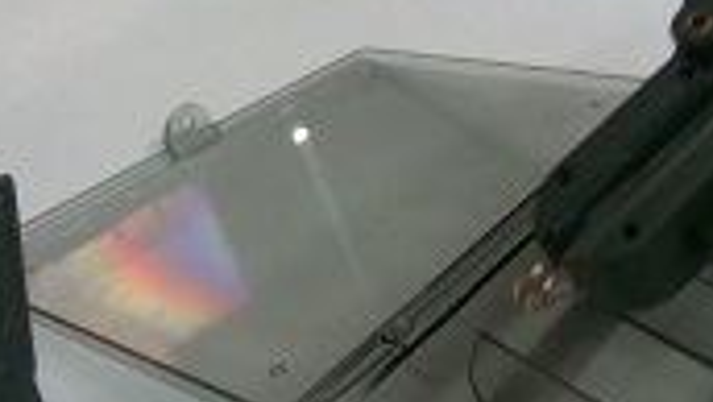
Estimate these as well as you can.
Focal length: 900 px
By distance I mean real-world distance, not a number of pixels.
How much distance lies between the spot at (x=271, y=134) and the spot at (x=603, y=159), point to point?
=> 17.7 cm
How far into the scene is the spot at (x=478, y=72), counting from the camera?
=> 36.1 cm
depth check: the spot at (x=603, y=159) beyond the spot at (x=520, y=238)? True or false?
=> False
